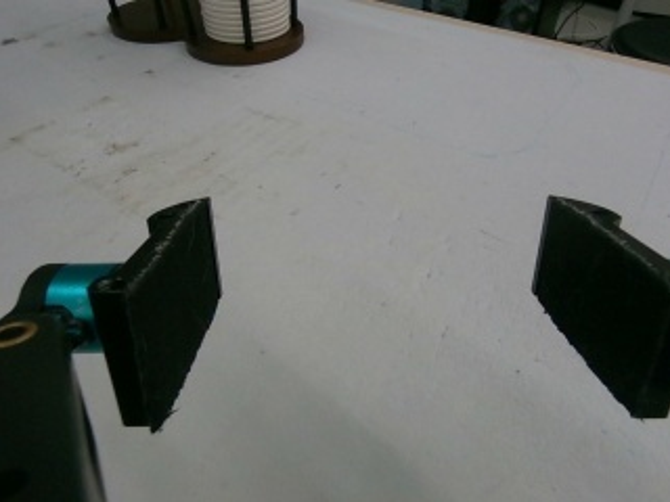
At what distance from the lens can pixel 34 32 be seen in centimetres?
44.6

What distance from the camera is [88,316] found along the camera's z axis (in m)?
0.079

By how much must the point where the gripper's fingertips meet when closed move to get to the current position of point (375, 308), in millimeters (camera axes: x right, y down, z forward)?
(8, 19, 87)

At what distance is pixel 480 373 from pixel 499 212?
0.101 m

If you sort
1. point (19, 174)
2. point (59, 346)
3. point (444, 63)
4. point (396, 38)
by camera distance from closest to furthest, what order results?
point (59, 346), point (19, 174), point (444, 63), point (396, 38)

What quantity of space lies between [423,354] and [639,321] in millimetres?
112

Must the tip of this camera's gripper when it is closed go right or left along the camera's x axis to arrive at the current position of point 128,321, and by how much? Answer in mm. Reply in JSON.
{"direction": "left", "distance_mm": 42}

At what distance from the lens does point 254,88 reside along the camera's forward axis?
35.1cm

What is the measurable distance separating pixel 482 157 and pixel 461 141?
0.021 meters

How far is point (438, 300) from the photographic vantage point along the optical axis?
202 mm

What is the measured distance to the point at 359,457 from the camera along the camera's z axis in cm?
15.5

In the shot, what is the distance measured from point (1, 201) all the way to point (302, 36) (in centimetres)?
27.3

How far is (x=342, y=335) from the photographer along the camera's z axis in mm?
190

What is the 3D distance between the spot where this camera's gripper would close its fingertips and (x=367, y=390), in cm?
7.6

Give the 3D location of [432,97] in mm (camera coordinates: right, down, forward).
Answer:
(73, -115, 337)

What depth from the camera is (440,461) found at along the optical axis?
0.153m

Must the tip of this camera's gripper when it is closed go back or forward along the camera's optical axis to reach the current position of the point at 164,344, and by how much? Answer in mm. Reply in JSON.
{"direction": "back", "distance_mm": 31}

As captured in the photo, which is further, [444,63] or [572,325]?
[444,63]

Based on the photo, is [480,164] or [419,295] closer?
[419,295]

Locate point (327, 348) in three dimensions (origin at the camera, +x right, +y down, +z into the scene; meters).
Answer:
(-0.003, 0.040, 0.186)

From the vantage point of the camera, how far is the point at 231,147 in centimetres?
29.3

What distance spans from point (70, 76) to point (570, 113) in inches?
15.38

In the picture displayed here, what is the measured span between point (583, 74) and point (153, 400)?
0.403 meters

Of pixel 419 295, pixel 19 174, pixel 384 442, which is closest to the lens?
pixel 384 442

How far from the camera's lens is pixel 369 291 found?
8.14 inches

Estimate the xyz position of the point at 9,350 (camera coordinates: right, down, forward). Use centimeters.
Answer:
(-4.5, 1.4, 6.4)

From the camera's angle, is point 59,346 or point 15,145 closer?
point 59,346
